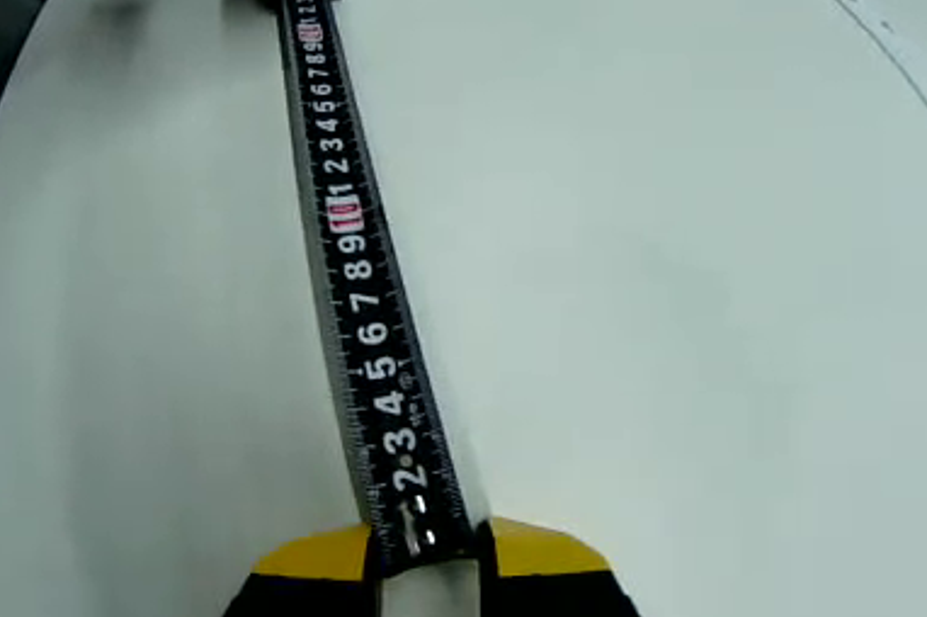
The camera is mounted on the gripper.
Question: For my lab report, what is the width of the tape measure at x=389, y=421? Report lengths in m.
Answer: ~0.025 meters

